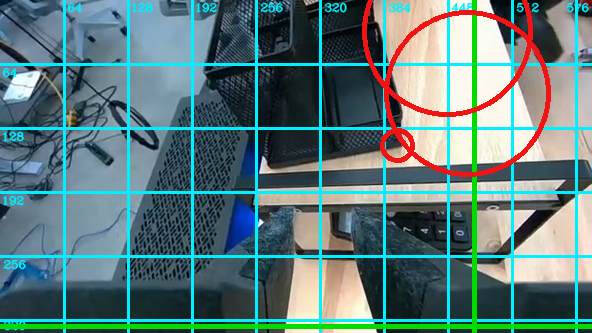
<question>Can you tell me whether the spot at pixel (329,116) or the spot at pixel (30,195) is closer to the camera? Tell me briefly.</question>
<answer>The spot at pixel (329,116), it seems.</answer>
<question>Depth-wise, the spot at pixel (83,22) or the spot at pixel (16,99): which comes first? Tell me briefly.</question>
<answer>The spot at pixel (16,99).</answer>
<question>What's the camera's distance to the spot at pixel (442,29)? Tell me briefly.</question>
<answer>Approximately 0.267 m.</answer>
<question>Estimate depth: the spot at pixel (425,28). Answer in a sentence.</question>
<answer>It's roughly 0.273 m from the lens.</answer>
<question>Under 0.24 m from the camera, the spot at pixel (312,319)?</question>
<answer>nope</answer>
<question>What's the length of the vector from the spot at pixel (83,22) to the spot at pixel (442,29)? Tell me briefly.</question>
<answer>Around 3.046 m.</answer>
